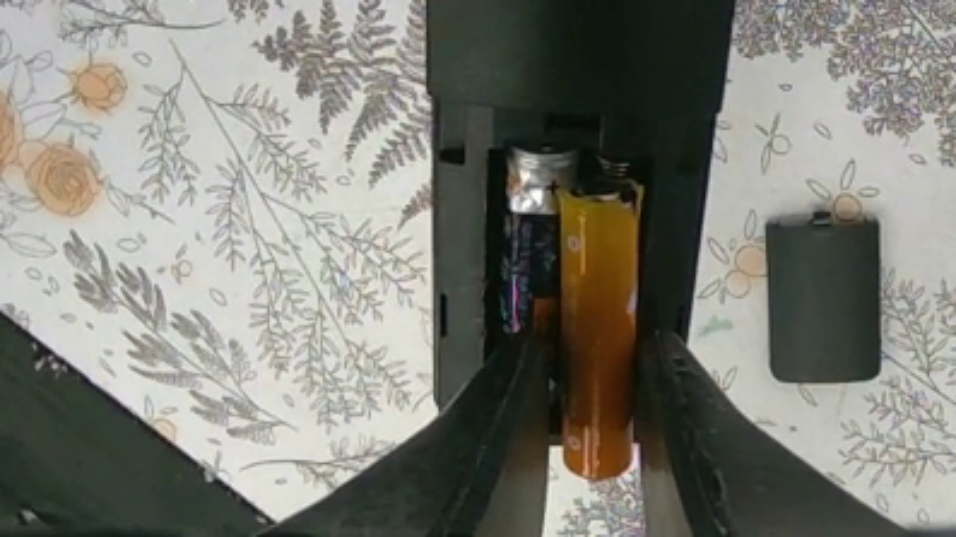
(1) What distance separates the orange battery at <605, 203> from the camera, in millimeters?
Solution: approx. 132 millimeters
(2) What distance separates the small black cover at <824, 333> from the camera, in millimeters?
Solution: approx. 359 millimeters
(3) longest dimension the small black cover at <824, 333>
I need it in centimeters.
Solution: approx. 5.9 centimeters
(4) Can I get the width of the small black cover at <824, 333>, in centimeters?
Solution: approx. 3.7 centimeters
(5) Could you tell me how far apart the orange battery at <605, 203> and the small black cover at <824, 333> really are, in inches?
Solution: approx. 9.6 inches
